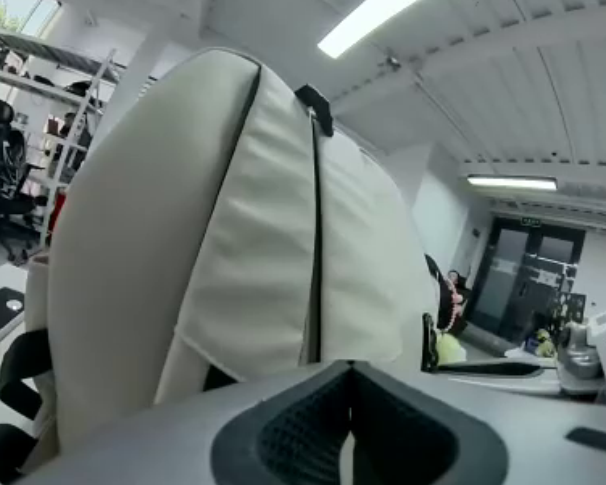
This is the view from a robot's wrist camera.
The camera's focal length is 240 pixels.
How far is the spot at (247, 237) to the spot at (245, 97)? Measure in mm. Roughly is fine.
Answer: 125
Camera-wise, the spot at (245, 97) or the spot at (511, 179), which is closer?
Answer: spot at (245, 97)
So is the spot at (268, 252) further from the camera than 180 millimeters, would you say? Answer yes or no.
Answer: no
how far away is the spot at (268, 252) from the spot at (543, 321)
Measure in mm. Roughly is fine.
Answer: 1814
